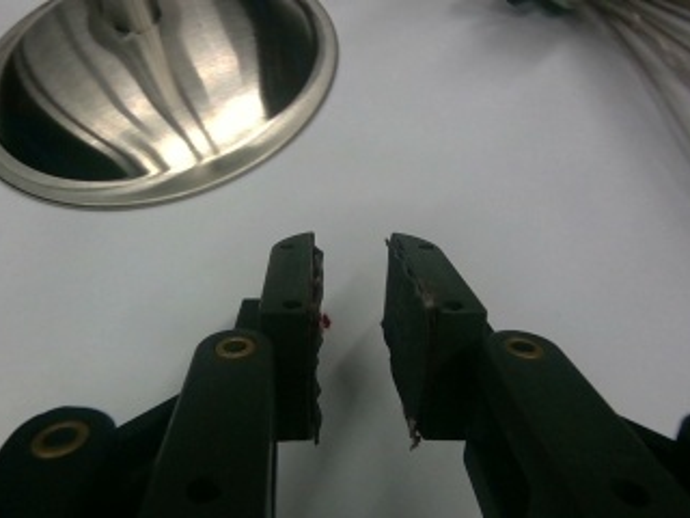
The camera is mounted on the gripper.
How far off is the surface at x=578, y=478 from whoever took this picture?
A: 49 mm
B: 86 mm
C: 28 mm
D: 16 mm
Answer:
A
Please report the distance between the lens and the surface at x=462, y=326.
A: 31 mm
B: 112 mm
C: 48 mm
D: 73 mm
Answer:
D
At what distance from the camera does the surface at x=240, y=359 appear?
A: 130 mm
B: 486 mm
C: 67 mm
D: 252 mm
Answer:
C
How long would a straight line from the surface at x=95, y=380 to the surface at x=218, y=365 be?
A: 126 mm
B: 77 mm
C: 336 mm
D: 206 mm
Answer:
B
what is the distance from camera to the surface at x=484, y=119 minus the distance to the surface at x=11, y=409
A: 156 mm
B: 89 mm
C: 51 mm
Answer:
C
From where this photo was taken, how far away is the surface at x=218, y=365?
A: 66 mm
B: 124 mm
Answer:
A
